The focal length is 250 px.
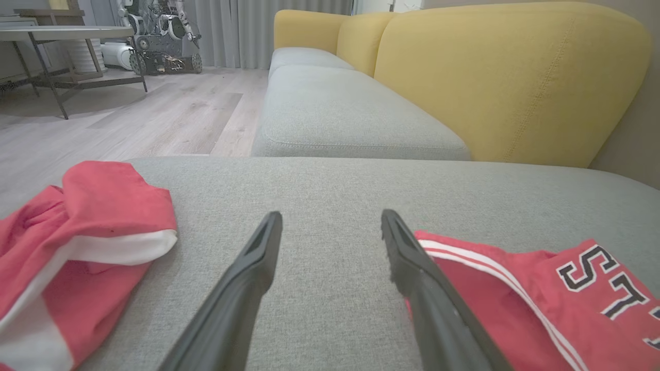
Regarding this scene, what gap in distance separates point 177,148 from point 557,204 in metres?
1.403

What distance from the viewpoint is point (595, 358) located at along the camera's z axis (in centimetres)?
13.3

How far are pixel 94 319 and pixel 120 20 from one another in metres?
3.720

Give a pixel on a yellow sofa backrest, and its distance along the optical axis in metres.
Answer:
[506, 77], 0.595 metres

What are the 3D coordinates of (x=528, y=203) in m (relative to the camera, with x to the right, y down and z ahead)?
(0.265, 0.009, 0.330)

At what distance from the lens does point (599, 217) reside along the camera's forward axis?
12.60 inches

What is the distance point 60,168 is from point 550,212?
1.543 meters

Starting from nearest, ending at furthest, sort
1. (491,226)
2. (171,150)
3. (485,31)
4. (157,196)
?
1. (157,196)
2. (491,226)
3. (485,31)
4. (171,150)

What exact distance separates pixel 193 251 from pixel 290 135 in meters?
0.399

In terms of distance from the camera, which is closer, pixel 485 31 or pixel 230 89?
pixel 485 31

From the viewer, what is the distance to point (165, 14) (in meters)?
2.519

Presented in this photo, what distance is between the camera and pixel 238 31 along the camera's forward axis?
3.052m

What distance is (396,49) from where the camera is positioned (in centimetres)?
118.2

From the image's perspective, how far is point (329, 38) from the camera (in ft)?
8.048

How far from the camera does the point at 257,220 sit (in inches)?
10.26

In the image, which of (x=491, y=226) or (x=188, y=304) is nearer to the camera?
(x=188, y=304)

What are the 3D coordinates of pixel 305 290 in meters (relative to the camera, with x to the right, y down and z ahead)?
(-0.020, 0.075, 0.199)

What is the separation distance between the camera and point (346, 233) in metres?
0.255
